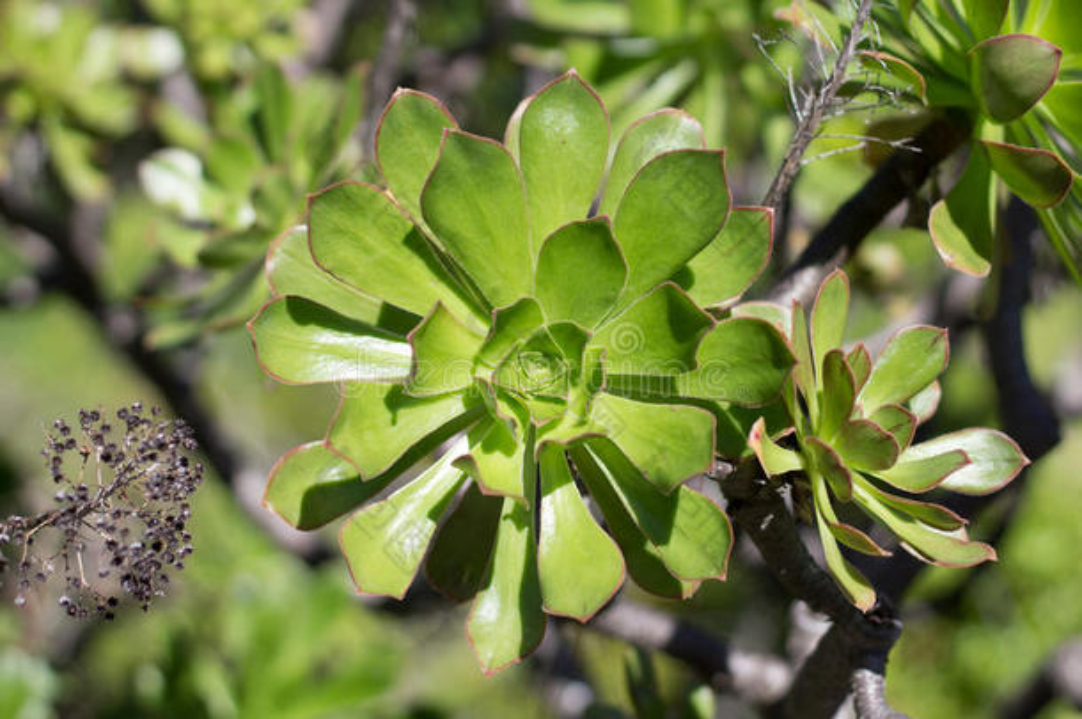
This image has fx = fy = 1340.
Before the grasp: does the succulent leaf seen at 561,153 fit within a 57mm grip aperture?
Options: No | Yes
Yes
How wide is the green succulent rosette seen at 522,361, so I know how far to open the claw?
Options: 187mm | 101mm
187mm
